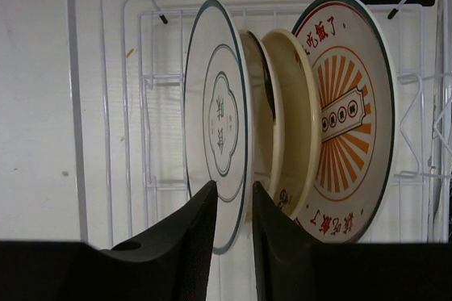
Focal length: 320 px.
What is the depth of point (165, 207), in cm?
33.9
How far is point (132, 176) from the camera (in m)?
0.339
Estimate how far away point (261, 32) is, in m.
0.325
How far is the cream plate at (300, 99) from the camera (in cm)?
21.3
